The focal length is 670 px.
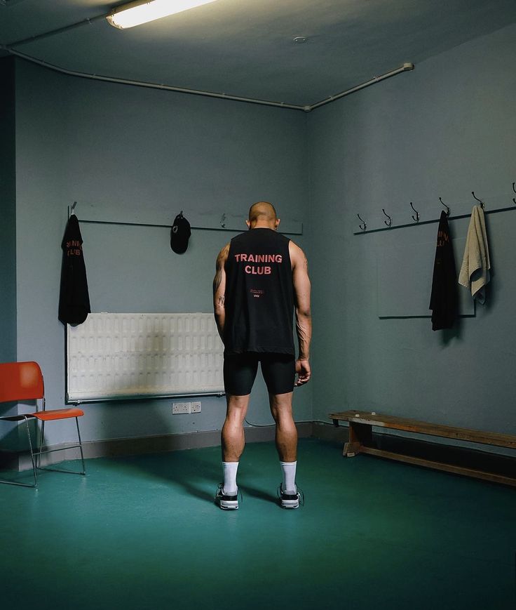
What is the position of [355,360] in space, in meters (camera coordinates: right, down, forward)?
(0.85, 0.48, 5.87)

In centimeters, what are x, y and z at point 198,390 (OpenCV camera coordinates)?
(-51, 73, 575)

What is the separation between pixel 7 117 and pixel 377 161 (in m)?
2.97

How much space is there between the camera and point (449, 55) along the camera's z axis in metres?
5.01

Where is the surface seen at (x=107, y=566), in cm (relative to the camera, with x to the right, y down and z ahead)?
(-65, 113, 291)

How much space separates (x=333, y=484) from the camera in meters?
4.39

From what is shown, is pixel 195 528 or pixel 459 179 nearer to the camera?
pixel 195 528

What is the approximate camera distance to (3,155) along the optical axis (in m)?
5.14

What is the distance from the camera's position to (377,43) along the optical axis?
16.1 ft

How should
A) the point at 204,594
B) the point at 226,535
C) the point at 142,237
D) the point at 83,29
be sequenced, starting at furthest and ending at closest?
1. the point at 142,237
2. the point at 83,29
3. the point at 226,535
4. the point at 204,594

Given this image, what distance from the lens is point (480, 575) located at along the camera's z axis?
278cm

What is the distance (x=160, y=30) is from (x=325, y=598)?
12.5ft

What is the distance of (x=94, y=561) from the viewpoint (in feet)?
9.78

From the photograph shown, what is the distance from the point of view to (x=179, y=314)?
5707 mm

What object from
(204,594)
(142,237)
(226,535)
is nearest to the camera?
(204,594)

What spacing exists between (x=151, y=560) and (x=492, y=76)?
384cm

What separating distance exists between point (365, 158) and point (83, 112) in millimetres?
2387

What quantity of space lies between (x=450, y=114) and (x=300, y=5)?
1446 millimetres

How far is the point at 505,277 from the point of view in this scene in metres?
4.58

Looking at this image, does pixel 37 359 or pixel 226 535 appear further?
pixel 37 359

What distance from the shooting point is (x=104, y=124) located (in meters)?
5.55

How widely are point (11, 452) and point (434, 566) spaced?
3.30m

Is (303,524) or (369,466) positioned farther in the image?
(369,466)
